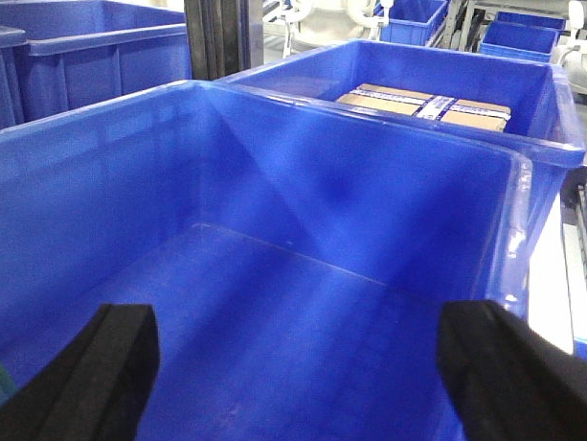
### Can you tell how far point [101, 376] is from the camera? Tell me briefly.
88 millimeters from the camera.

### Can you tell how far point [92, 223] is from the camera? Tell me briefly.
396 millimeters from the camera.

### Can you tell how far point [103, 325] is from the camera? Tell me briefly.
103 millimeters from the camera.

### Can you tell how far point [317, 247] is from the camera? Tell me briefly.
490 millimeters from the camera.

